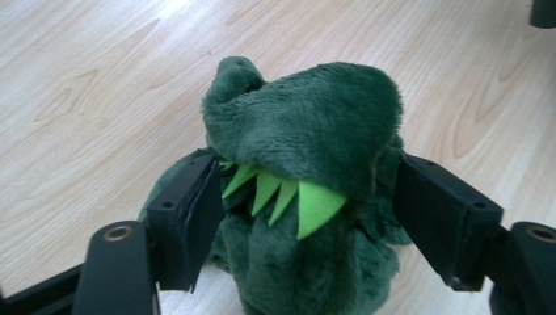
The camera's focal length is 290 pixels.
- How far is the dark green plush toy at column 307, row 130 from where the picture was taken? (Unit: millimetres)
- I'd say 99 millimeters.
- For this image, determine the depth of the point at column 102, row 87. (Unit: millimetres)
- 232 millimeters from the camera.
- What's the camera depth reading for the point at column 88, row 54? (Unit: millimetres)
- It's about 243 millimeters away.
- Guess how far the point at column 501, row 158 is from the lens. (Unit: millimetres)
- Roughly 215 millimeters from the viewpoint.
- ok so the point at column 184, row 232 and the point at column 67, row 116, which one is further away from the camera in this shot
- The point at column 67, row 116, it's more distant.
